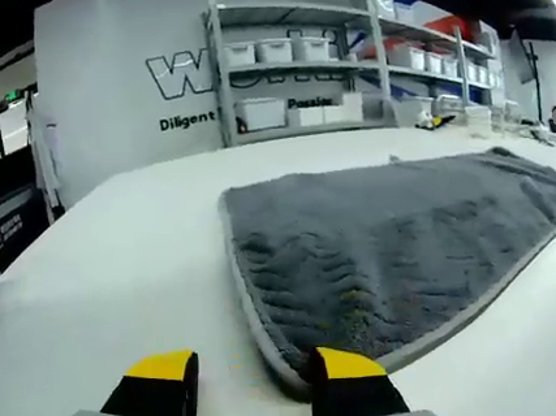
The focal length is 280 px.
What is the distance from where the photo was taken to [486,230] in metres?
0.208

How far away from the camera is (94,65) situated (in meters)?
1.931

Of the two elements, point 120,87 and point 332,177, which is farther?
point 120,87

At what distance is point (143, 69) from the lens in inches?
85.46

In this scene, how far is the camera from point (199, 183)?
0.519 meters

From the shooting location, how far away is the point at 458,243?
0.195 metres

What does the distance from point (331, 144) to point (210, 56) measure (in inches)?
86.12

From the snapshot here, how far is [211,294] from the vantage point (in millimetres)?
185

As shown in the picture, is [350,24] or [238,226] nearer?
[238,226]

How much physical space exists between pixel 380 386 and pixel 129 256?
10.22 inches

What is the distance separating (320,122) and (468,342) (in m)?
2.421

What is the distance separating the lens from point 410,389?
0.096 meters

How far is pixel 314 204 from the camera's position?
308 millimetres

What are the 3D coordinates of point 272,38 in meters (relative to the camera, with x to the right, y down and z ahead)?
(-0.015, -1.797, 2.525)

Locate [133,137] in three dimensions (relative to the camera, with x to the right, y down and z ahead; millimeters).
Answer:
(-1343, -700, 2302)

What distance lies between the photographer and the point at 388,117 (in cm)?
238.2

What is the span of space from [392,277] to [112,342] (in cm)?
19.0

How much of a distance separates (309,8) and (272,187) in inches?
95.61

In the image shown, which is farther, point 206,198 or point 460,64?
point 460,64

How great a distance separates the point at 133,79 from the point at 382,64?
2342 millimetres

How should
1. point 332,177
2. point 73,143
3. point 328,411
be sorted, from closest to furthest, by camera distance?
point 328,411 < point 332,177 < point 73,143

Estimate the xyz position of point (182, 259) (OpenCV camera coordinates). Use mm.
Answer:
(-86, 46, 238)

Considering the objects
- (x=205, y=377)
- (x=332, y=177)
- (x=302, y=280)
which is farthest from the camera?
(x=332, y=177)
